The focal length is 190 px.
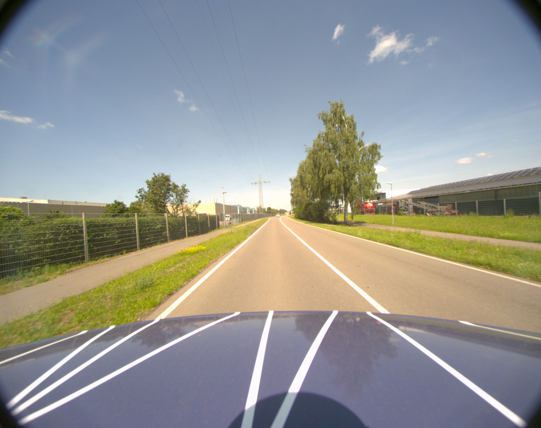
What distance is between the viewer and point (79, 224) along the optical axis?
25.6 ft

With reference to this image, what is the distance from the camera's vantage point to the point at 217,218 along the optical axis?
22.5 m

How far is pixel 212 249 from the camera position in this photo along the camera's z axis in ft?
30.9

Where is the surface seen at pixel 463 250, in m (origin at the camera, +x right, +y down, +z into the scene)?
(6.82, 1.20, 6.75)

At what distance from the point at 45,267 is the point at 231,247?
6645 millimetres

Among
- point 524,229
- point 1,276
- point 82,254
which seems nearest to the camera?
point 1,276

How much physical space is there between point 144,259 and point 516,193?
35.8 metres

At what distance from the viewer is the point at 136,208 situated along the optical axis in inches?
2500

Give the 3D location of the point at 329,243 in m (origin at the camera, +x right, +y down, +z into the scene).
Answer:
(3.20, 1.50, 10.44)

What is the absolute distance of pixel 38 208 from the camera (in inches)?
2481

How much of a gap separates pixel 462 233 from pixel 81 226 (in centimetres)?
2327

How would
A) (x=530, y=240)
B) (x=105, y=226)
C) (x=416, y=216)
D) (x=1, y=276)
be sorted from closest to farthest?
(x=1, y=276)
(x=105, y=226)
(x=530, y=240)
(x=416, y=216)

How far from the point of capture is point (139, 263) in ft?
24.4

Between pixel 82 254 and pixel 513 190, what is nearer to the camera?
pixel 82 254

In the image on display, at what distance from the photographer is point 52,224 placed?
7532 mm

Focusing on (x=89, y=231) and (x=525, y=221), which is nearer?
(x=89, y=231)

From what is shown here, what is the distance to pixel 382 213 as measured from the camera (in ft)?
132

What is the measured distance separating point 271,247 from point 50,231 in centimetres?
850

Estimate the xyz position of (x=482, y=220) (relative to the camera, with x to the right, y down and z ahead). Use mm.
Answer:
(20999, 398, 18882)

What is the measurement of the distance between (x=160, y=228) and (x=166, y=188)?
146 inches

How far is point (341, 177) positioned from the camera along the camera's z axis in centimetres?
2074

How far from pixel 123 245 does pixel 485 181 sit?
53.1m

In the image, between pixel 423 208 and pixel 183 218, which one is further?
pixel 423 208
